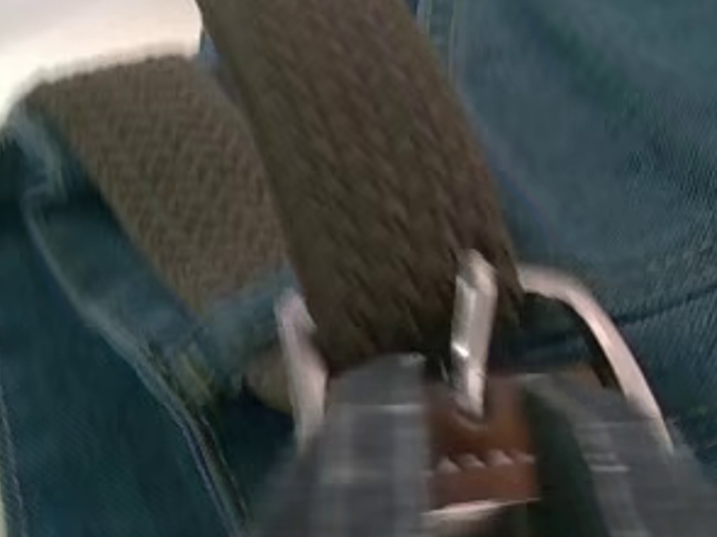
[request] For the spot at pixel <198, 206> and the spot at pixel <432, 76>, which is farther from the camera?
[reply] the spot at pixel <198, 206>
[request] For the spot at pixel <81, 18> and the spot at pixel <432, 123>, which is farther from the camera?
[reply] the spot at pixel <81, 18>
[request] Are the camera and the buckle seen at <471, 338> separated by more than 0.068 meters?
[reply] yes
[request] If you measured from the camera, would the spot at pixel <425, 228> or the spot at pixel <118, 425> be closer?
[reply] the spot at pixel <425, 228>
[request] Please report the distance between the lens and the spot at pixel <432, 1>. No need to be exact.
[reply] 0.25 meters
